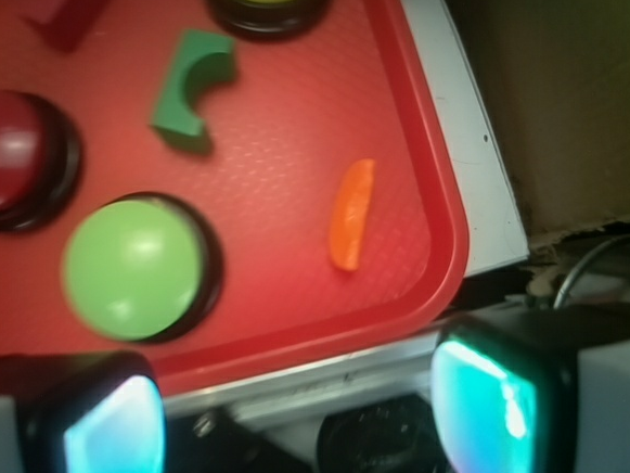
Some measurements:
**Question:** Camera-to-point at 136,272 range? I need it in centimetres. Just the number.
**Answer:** 17.3

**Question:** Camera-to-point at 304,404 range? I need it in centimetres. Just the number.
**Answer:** 19.4

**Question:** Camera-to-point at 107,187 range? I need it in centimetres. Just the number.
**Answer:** 20.7

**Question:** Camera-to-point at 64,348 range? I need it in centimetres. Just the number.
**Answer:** 19.5

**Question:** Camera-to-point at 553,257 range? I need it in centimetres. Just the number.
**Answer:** 21.8

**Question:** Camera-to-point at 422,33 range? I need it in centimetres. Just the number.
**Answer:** 23.7

